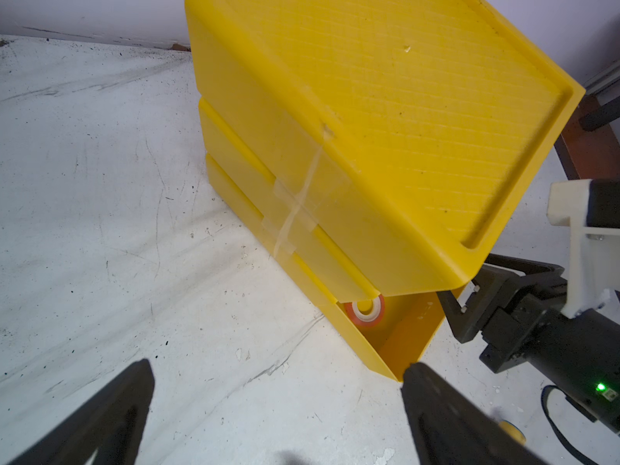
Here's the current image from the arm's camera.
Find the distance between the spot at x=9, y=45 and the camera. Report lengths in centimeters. 30.8
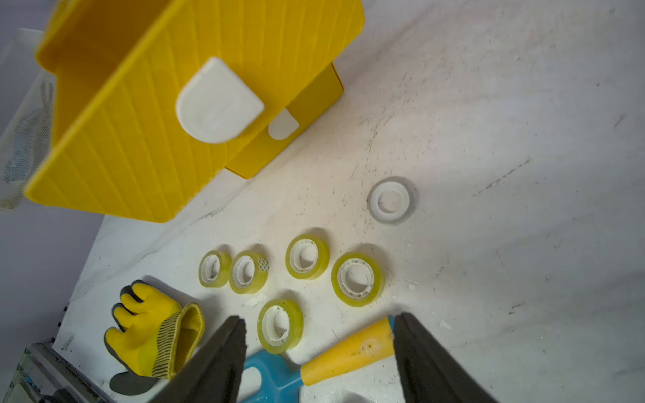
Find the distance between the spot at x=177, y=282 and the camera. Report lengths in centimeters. 35.4
